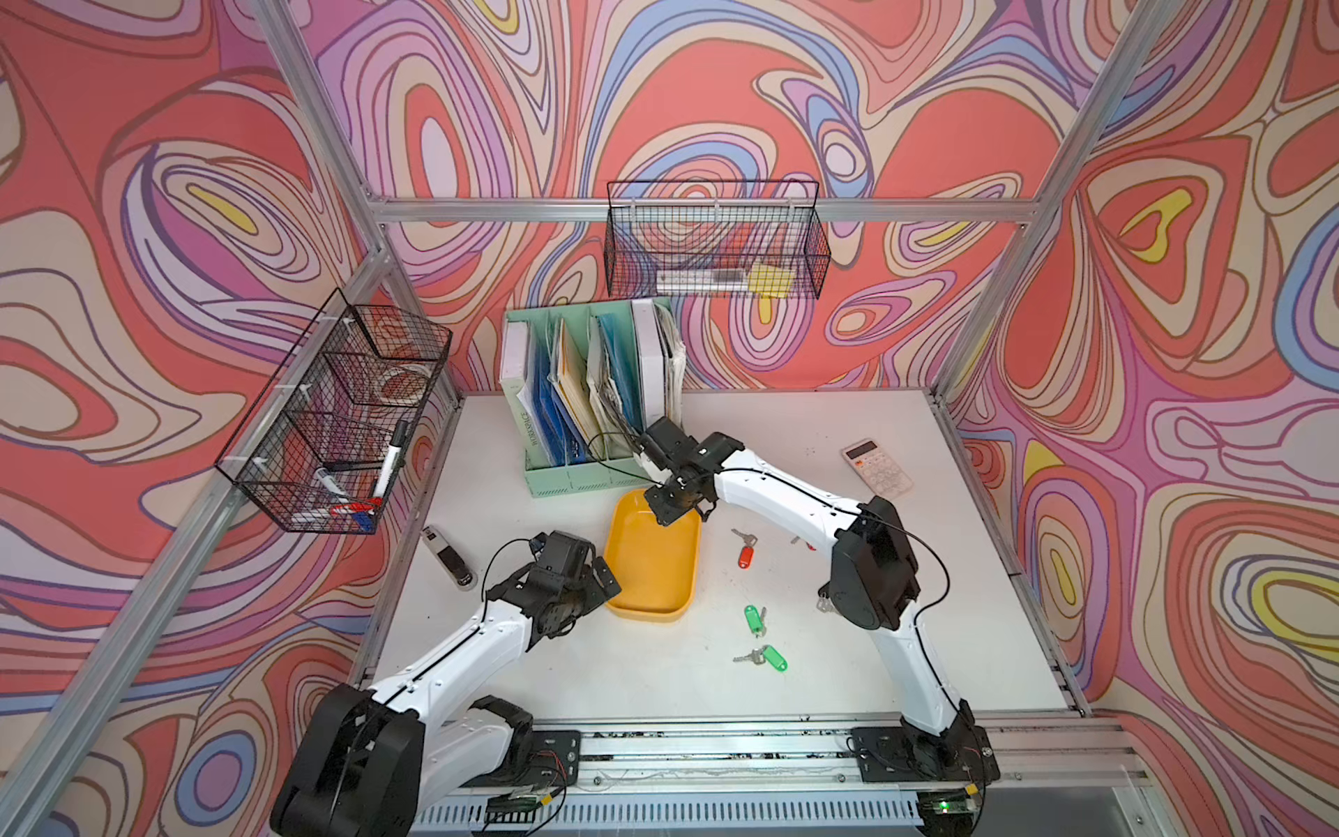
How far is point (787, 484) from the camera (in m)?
0.611
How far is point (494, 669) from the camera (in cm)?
55.4
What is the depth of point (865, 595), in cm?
53.7
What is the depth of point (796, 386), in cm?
127.3
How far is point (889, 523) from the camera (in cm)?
56.0
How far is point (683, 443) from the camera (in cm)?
73.7
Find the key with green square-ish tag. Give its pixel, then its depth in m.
(767, 653), 0.847 m
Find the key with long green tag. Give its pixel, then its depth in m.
(756, 619), 0.889 m
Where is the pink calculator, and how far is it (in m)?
(870, 457), 1.088 m
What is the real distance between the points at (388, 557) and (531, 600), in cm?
54.3
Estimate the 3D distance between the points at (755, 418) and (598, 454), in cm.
39.2
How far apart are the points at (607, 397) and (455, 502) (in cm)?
61.9
